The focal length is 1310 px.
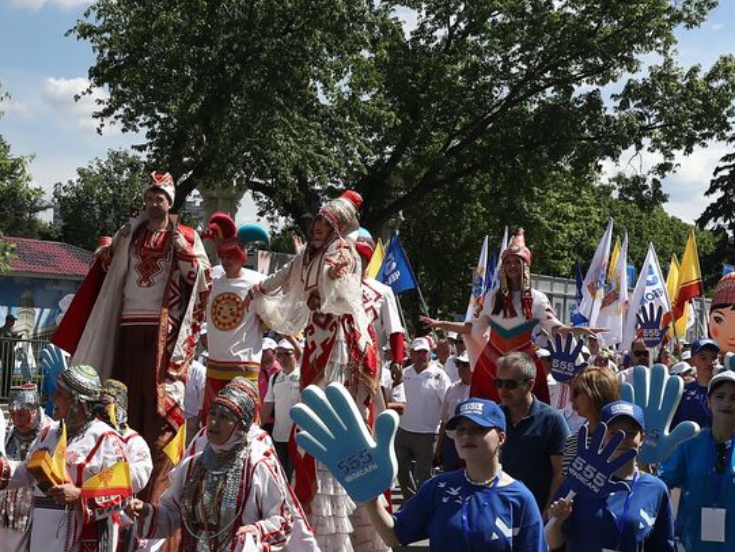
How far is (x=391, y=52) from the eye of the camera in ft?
103

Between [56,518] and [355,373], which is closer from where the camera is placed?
[56,518]

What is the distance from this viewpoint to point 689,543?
6.27m

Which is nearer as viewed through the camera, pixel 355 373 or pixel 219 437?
pixel 219 437

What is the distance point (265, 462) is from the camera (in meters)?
5.73

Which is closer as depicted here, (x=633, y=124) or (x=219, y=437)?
(x=219, y=437)

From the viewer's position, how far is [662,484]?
18.3ft

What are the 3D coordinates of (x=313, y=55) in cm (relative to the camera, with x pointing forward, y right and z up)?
(2441, -103, 412)

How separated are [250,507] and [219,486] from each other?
0.54ft

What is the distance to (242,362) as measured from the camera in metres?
8.44

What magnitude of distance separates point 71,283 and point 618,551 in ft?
138

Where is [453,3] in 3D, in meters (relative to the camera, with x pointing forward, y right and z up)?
(31.06, 1.98, 6.41)

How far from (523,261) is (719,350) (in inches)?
105

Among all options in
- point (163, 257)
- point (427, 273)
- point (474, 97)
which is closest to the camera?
point (163, 257)

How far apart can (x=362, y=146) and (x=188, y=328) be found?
22.5 m

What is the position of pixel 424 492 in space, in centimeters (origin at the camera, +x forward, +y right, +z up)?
(481, 20, -79)

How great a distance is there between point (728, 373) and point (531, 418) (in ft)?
3.36

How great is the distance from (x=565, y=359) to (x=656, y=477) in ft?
13.4

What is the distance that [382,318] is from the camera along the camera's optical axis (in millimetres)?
9230

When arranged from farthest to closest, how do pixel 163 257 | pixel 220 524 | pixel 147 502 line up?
pixel 163 257, pixel 147 502, pixel 220 524

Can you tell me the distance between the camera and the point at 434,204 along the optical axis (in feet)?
116

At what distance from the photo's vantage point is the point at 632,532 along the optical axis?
5430 millimetres

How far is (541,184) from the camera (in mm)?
32162
